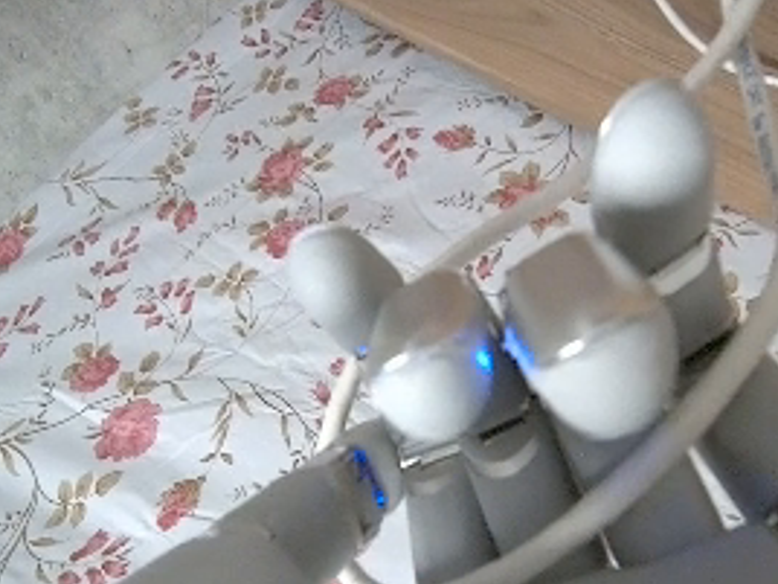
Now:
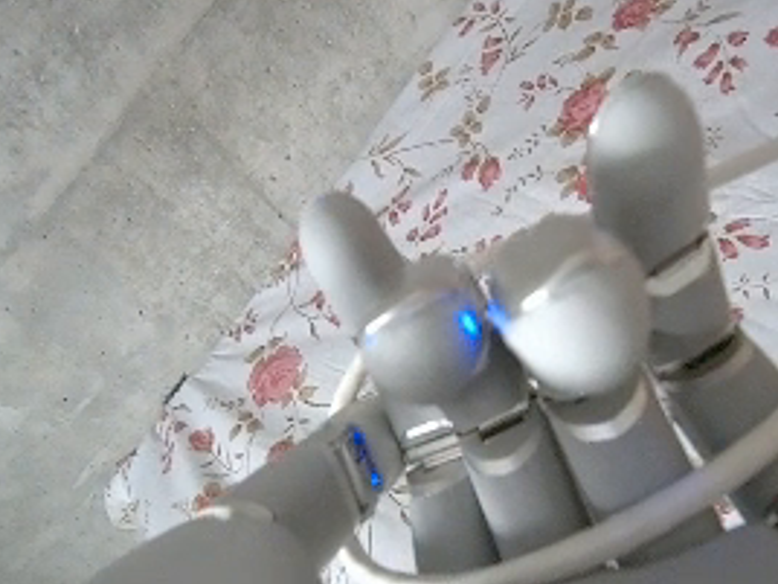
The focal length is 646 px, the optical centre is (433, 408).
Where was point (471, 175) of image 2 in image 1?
[167, 216]
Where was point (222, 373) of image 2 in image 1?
out of view
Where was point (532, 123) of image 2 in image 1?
[233, 175]
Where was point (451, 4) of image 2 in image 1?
[170, 47]
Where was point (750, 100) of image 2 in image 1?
[417, 186]
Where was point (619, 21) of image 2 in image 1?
[321, 97]
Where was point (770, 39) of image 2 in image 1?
[437, 138]
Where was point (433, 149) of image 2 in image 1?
[132, 184]
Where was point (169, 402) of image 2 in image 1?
out of view
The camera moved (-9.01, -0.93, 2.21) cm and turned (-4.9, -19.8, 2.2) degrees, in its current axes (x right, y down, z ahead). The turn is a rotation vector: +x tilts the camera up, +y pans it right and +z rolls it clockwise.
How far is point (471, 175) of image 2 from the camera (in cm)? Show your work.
In image 1: (167, 216)
Lens distortion: small, but non-square pixels can throw off triangulation
Depth ≈ 73.9 cm
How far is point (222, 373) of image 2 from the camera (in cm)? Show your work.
In image 1: out of view, so can't triangulate
Depth ≈ 84.2 cm
